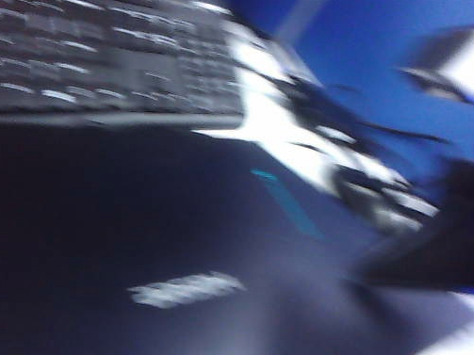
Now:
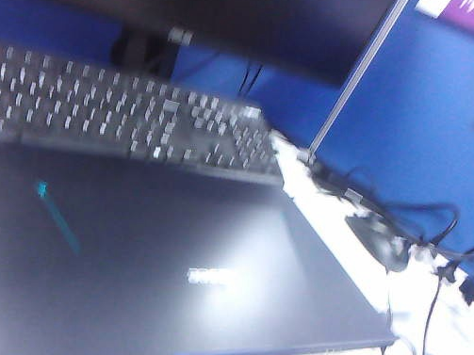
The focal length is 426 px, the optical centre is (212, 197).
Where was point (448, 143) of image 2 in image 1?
hidden
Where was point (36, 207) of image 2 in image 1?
out of view
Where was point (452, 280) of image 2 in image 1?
hidden
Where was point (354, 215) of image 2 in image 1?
[341, 165]
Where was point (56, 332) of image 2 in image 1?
out of view
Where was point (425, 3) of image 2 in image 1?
out of view
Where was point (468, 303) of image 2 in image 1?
hidden
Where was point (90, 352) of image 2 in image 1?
out of view
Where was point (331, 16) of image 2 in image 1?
out of view
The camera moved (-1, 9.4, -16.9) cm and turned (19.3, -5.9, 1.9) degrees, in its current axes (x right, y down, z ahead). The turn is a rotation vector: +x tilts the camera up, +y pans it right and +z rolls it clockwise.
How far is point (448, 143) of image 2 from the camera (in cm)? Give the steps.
Match in image 1: hidden, so can't triangulate
Depth by eye ≈ 76.5 cm
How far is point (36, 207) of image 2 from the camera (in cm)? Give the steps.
Match in image 1: out of view, so can't triangulate
Depth by eye ≈ 33.3 cm
